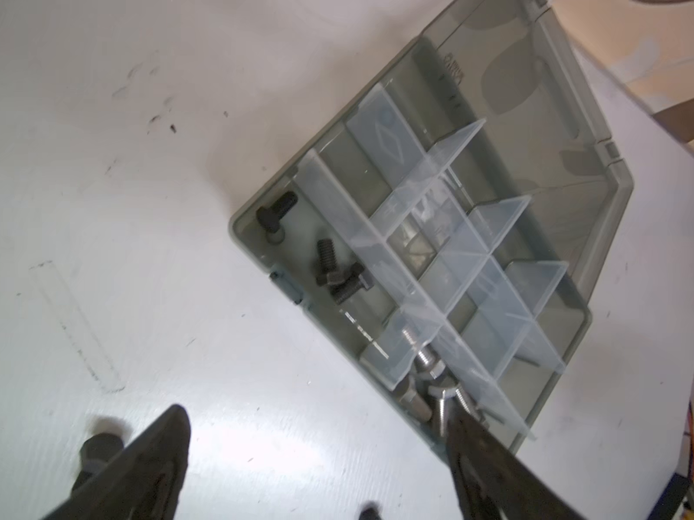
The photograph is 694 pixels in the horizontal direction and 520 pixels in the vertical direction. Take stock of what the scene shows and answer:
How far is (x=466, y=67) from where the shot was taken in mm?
281

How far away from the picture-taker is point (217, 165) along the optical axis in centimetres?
20.4

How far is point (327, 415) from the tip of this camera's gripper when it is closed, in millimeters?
168

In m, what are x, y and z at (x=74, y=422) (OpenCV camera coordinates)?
(-0.175, 0.098, 0.170)

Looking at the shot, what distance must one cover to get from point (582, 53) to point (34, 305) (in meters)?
0.592

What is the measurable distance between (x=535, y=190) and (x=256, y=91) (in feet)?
0.994

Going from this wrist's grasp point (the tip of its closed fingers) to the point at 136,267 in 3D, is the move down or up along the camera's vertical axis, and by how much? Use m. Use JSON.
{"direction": "up", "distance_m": 0.046}

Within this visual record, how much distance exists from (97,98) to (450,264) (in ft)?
0.925

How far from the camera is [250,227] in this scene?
21.2 cm

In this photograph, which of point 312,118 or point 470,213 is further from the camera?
point 470,213

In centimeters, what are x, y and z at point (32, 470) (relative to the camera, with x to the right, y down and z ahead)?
(-19.5, 12.2, 16.1)

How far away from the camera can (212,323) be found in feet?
0.671

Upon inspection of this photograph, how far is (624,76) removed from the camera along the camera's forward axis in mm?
433

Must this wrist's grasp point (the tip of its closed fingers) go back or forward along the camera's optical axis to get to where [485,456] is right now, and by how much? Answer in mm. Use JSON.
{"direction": "back", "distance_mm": 17}

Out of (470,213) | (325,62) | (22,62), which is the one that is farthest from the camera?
(470,213)

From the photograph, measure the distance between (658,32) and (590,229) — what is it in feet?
0.748

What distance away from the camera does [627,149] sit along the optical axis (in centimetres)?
42.2

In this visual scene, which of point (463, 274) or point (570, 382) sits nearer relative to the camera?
point (463, 274)

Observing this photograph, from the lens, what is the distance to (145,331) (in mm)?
186

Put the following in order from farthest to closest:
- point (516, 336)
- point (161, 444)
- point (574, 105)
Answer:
point (574, 105) → point (516, 336) → point (161, 444)

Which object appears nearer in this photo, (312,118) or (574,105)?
(312,118)

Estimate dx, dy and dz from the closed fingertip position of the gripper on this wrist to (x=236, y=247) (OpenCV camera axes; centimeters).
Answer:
(-7.4, -5.9, 11.7)

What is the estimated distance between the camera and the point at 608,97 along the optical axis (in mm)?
403

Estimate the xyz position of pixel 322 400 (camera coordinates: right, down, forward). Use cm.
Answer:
(-2.1, 11.1, 24.3)

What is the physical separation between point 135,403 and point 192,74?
218 mm

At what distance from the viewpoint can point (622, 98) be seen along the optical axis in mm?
416

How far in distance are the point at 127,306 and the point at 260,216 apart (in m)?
0.106
